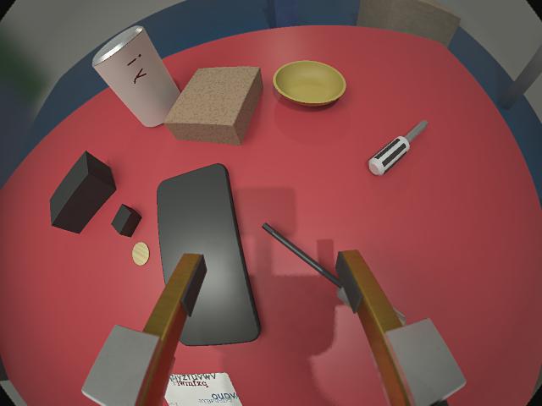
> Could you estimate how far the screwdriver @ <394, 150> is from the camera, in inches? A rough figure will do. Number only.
6
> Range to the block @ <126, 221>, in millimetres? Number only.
164
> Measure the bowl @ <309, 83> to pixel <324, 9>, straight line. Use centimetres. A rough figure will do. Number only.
237
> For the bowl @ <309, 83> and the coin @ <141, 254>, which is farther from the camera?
bowl
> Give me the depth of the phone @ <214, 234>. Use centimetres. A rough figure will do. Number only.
16
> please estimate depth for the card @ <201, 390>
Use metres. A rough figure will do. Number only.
0.12
